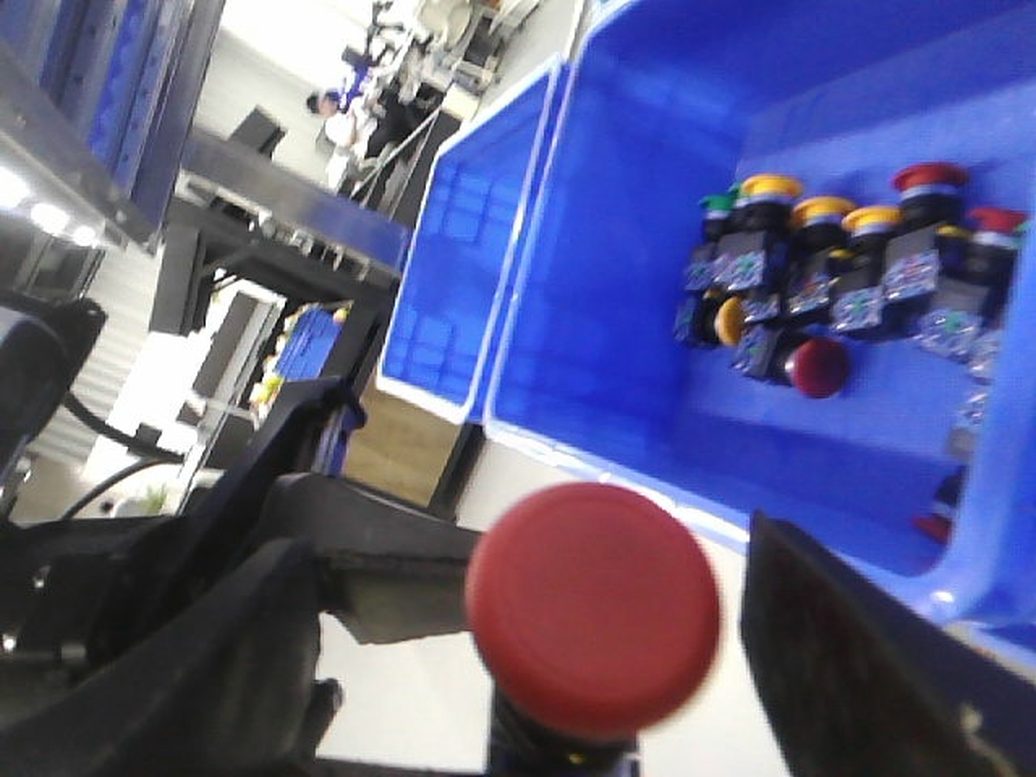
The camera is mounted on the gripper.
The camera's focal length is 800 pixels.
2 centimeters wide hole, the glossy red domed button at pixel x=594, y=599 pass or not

no

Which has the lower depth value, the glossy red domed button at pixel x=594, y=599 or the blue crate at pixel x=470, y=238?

the glossy red domed button

